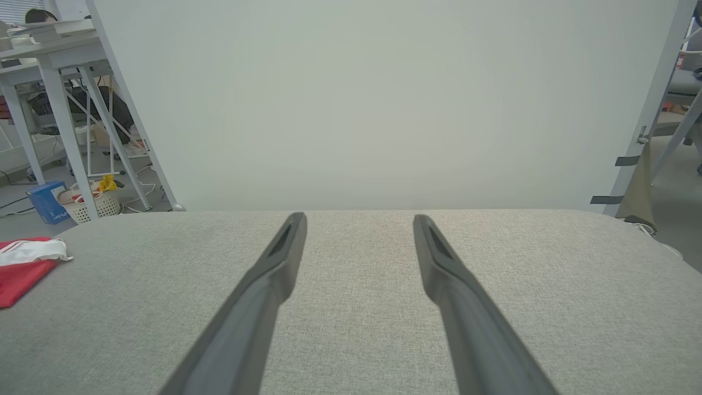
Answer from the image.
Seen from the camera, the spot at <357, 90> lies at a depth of 0.579 meters.
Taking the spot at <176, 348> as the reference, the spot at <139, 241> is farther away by 0.183 meters.
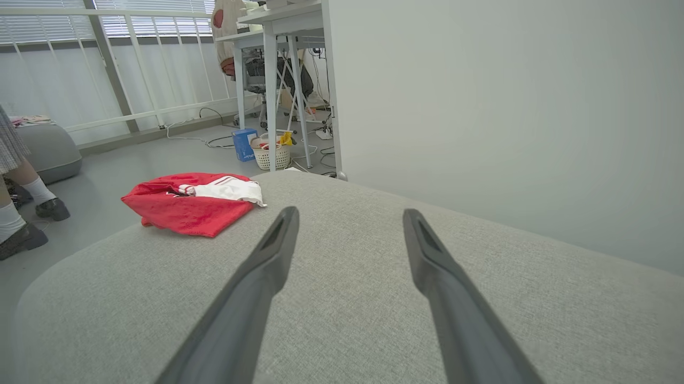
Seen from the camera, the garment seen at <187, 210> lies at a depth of 0.379 meters.
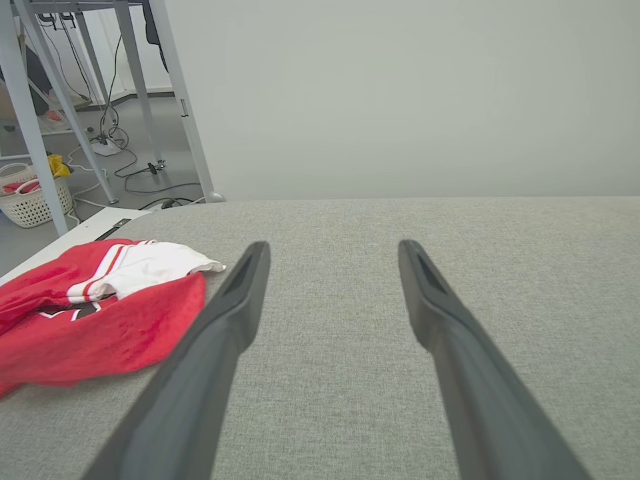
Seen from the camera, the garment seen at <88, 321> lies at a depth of 0.227 meters.
